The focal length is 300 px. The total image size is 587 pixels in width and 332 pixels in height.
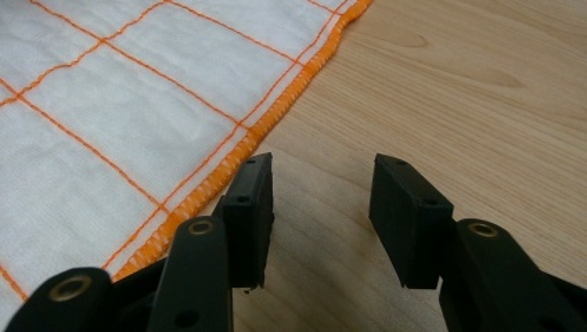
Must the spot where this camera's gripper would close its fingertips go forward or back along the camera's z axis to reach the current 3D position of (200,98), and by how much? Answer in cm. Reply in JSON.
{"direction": "forward", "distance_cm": 2.6}

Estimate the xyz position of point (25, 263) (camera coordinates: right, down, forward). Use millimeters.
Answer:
(-90, 33, 101)

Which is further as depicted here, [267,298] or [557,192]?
[557,192]

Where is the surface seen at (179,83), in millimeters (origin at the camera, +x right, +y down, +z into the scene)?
(-53, -39, 142)

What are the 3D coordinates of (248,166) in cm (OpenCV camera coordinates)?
(-1.3, 0.0, 9.0)

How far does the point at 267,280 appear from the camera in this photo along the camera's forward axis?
0.101m

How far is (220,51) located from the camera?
0.152m

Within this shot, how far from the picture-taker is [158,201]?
0.372 feet

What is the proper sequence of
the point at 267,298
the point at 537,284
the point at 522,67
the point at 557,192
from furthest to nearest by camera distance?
the point at 522,67, the point at 557,192, the point at 267,298, the point at 537,284

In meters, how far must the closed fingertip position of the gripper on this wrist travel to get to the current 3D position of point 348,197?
0.014

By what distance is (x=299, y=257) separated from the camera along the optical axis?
10.5 cm

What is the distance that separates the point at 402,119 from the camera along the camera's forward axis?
0.136 meters

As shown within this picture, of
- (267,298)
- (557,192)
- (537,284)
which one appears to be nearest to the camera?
(537,284)

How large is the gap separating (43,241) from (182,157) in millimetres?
55

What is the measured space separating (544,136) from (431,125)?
0.052 meters

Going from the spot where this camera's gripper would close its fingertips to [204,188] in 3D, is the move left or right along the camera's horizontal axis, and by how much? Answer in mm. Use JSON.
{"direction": "left", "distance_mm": 43}

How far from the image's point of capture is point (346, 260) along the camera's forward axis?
105 millimetres

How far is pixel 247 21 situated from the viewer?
0.538 feet

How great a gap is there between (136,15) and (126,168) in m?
0.097

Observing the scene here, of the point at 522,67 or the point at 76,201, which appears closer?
the point at 76,201

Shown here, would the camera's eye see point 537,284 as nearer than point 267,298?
Yes

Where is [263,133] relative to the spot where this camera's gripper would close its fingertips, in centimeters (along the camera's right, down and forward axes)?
(-2.1, -2.3, 1.7)

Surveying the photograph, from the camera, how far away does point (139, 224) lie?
0.109 m

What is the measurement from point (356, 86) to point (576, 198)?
3.98 inches

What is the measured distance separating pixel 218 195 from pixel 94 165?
5.2 centimetres

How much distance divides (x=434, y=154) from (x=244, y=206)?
9.3cm

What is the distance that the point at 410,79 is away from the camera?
0.487 feet
